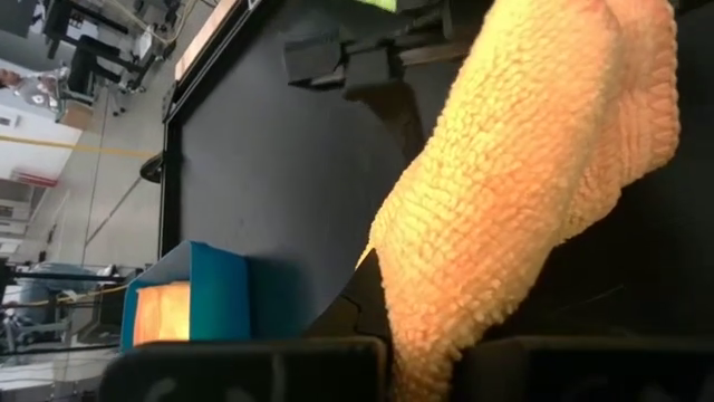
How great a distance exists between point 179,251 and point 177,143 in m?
0.33

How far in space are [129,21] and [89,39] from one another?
1.444ft

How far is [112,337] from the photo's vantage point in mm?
2588

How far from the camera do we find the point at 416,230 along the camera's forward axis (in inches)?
2.82

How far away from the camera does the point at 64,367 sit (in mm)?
2552

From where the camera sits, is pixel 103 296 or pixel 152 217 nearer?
pixel 103 296

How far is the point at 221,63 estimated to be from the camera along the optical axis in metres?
0.58

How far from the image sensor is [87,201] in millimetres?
4336

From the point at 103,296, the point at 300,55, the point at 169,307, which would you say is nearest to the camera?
the point at 300,55

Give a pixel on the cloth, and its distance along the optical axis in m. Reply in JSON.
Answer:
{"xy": [430, 335], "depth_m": 0.063}

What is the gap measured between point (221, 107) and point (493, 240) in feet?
1.82

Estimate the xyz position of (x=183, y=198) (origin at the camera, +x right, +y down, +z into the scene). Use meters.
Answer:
(-0.280, -0.010, 0.571)

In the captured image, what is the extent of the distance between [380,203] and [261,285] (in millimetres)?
172

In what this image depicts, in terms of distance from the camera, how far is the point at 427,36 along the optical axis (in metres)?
0.18

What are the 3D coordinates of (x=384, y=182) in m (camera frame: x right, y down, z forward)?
(0.020, -0.018, 0.294)

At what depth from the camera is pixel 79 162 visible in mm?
4992

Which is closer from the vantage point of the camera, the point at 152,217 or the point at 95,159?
the point at 152,217

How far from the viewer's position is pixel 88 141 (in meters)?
4.81
